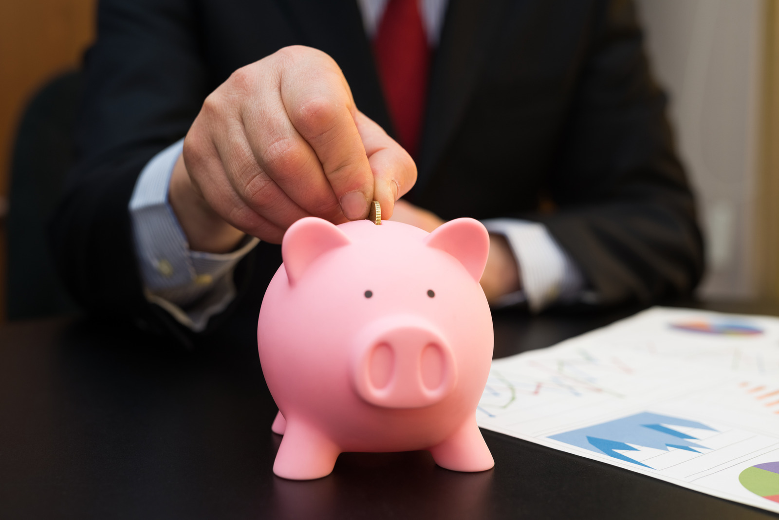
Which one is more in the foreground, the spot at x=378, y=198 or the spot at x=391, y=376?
the spot at x=391, y=376
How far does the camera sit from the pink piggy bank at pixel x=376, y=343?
roughly 37.4 centimeters
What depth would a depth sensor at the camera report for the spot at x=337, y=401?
roughly 38.6 centimeters
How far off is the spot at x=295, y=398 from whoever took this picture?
roughly 39.7 centimeters
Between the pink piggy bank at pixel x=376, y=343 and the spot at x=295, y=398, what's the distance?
roughly 5.2 centimeters
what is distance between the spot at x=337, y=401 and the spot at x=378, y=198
roughly 12.0 centimeters
